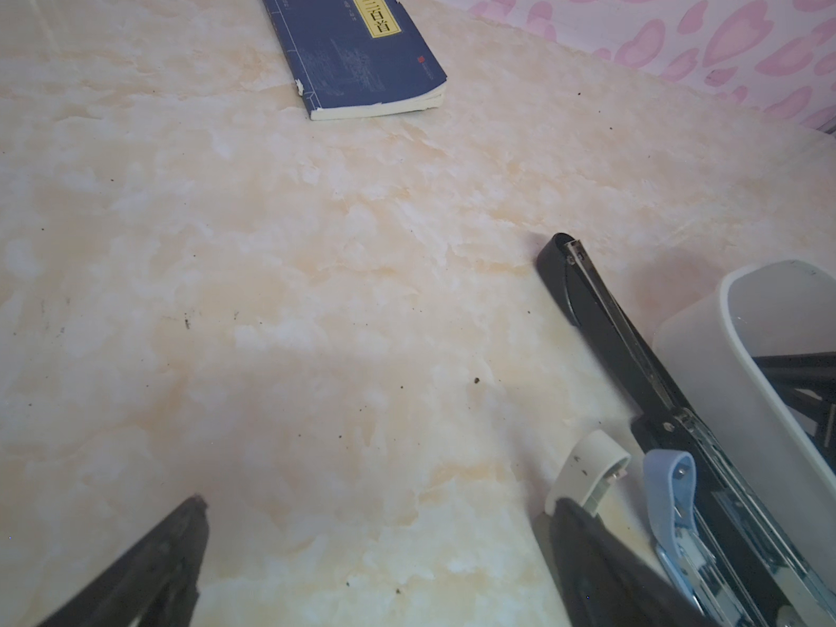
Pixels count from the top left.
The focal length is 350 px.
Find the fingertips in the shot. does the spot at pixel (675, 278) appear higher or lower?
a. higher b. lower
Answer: a.
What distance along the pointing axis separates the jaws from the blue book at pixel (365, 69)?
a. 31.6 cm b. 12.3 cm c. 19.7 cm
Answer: a.
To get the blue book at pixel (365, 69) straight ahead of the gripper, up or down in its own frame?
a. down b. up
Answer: b.
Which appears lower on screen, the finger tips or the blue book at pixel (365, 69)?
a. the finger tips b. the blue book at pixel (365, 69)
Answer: a.
